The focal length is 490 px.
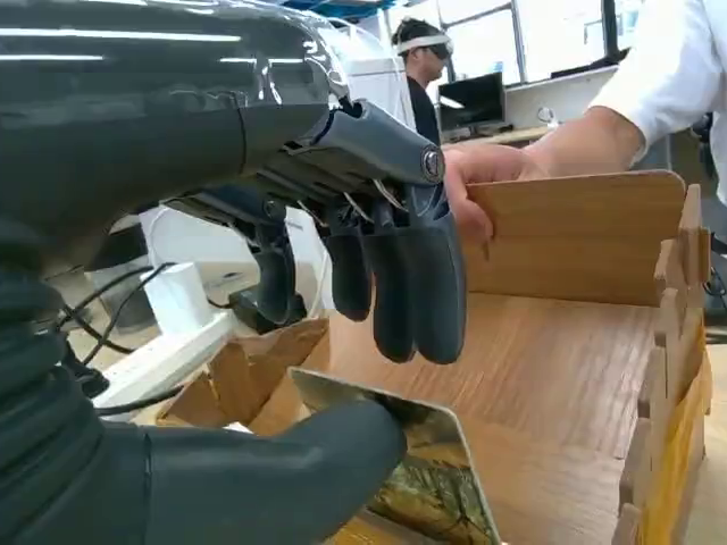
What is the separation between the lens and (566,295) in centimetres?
24.2

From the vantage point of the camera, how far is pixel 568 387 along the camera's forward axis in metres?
0.204

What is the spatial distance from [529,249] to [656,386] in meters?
0.119

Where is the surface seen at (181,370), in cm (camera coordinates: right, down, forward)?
(-16.3, 8.9, 45.1)

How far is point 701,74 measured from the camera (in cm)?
46.3

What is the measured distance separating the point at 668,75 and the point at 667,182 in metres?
0.355

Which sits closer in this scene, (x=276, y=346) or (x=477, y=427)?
(x=477, y=427)

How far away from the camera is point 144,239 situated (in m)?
0.628

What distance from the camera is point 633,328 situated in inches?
8.38

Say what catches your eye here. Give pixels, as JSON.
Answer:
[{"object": "box", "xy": [583, 353]}, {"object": "picture card", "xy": [428, 478]}]

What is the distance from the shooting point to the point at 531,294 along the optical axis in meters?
0.254

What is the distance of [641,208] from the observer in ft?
0.670

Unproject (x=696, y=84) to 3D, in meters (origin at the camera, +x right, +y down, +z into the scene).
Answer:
(0.336, -0.190, 0.463)

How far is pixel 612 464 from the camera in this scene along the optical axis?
174 millimetres

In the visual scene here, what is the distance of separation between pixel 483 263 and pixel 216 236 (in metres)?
0.708

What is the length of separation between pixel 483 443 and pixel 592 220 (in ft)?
0.371
